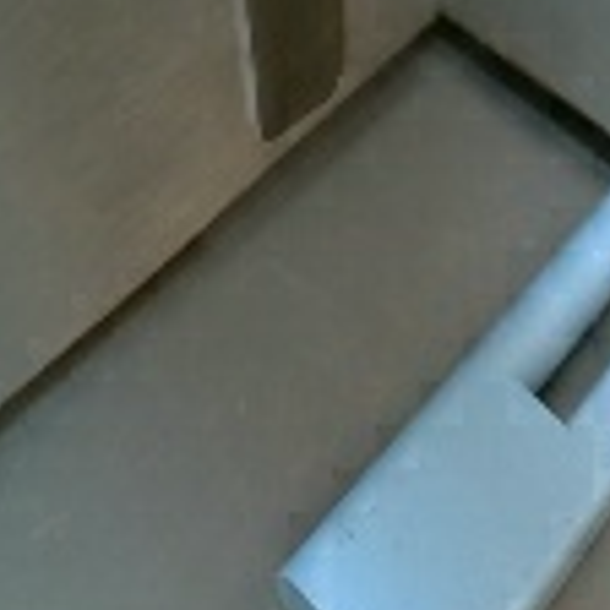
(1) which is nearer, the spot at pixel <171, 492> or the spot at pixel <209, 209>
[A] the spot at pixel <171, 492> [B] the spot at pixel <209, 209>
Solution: A
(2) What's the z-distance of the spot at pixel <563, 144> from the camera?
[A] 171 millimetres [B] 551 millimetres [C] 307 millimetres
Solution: C
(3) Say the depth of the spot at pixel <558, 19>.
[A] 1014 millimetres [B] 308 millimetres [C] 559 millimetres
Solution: B
